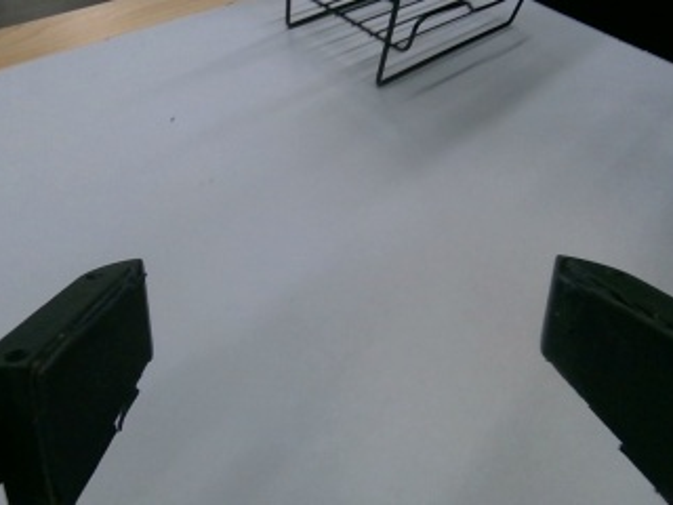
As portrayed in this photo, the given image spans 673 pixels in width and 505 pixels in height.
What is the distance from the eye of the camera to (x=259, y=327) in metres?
0.213

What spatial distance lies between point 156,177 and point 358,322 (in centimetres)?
14.5

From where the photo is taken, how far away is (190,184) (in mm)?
263

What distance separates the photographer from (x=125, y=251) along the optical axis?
0.226 m

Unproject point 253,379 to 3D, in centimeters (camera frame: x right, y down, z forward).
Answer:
(-3.7, 5.6, 19.7)

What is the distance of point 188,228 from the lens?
24.2cm

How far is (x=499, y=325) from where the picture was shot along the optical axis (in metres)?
0.236

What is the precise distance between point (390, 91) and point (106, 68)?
0.695 feet

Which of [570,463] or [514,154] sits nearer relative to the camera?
[570,463]

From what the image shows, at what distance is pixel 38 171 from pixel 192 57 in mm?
152

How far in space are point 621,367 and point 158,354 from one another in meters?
0.175

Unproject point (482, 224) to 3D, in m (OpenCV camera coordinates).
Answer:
(0.086, -0.017, 0.280)

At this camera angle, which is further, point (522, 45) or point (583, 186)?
point (522, 45)

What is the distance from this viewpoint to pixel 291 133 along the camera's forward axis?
0.999ft

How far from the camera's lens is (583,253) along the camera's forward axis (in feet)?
0.909

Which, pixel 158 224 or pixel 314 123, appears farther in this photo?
pixel 314 123

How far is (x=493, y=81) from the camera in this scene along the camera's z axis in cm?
38.5
